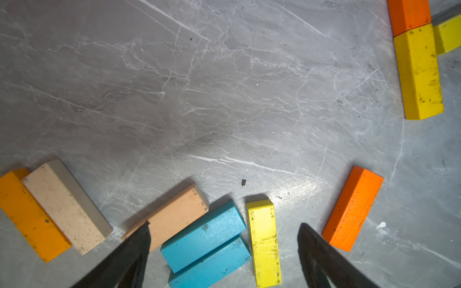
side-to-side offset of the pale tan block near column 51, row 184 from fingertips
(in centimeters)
Left: 16.5 centimeters.
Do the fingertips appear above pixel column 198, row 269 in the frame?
Yes.
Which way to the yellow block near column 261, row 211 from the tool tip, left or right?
Right.
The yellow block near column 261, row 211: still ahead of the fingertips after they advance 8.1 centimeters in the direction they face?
No.
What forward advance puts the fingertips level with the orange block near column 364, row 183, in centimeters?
Approx. 7.8 centimeters.
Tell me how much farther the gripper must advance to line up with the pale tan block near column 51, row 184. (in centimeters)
Approx. 5.7 centimeters.
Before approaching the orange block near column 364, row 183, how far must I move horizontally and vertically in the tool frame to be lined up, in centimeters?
Right: 15.5 centimeters, down: 3.3 centimeters.
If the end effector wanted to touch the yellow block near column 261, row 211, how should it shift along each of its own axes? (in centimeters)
Right: 3.9 centimeters, down: 5.2 centimeters, forward: 6.0 centimeters.
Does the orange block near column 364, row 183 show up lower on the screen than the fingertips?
No.
